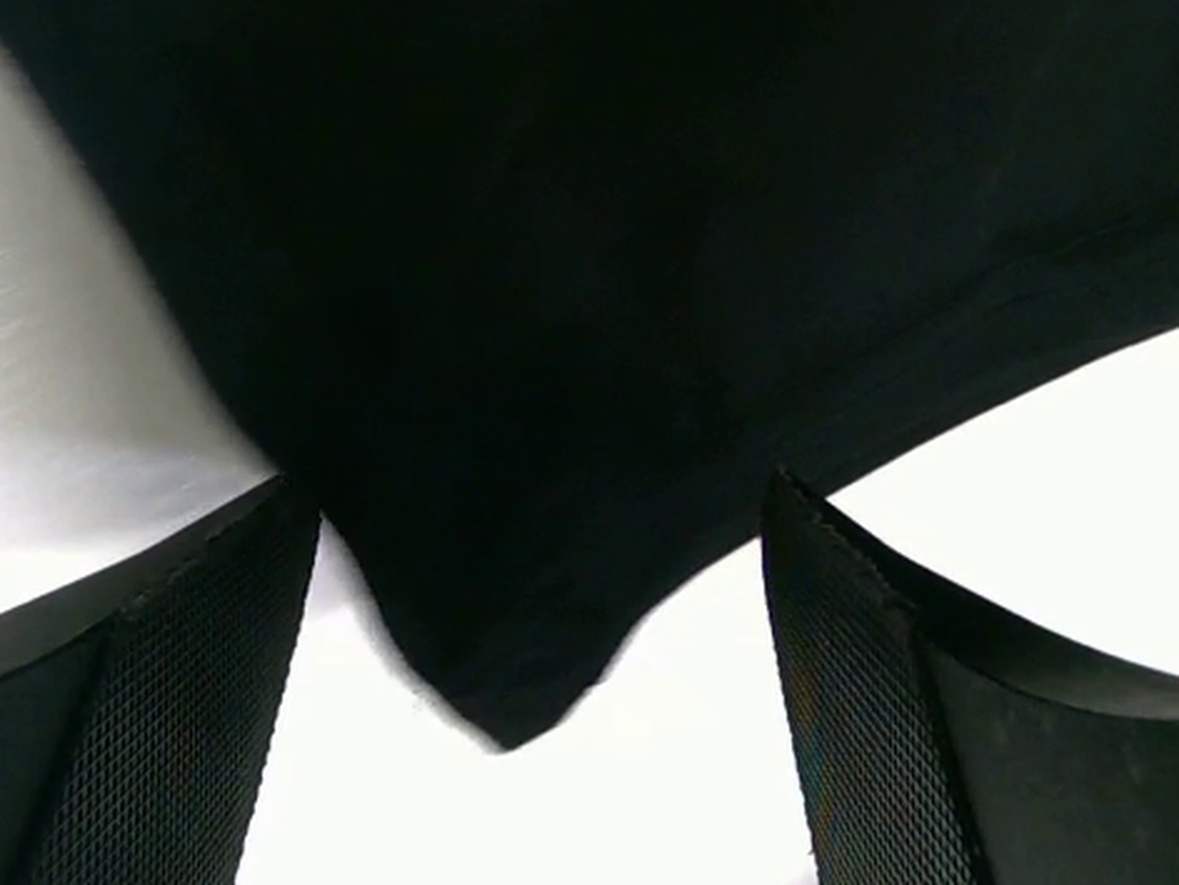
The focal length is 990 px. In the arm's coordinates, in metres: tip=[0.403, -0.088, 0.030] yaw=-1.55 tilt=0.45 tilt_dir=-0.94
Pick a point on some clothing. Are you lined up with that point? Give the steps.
Clothing: at (585, 146)
Where the gripper would land: (506, 434)
Error right in the picture ≈ 0.013 m
Error up in the picture ≈ 0.048 m
Picture right, in the arm's axes = (cos(yaw), sin(yaw)) = (cos(-1.55), sin(-1.55)) = (0.021, -1.000)
Picture up, in the arm's axes = (-sin(yaw), cos(yaw)) = (1.000, 0.021)
Move = error right * picture right + error up * picture up = 0.013 * (0.021, -1.000) + 0.048 * (1.000, 0.021) = (0.048, -0.012) m
Goal = tip + move = (0.403, -0.088) + (0.048, -0.012) = (0.451, -0.100) m
Distance to move = sqrt(0.048^2 + (-0.012)^2) = 0.049 m
Lined up (within 0.02 m)? 0.049 >= 0.02, so no
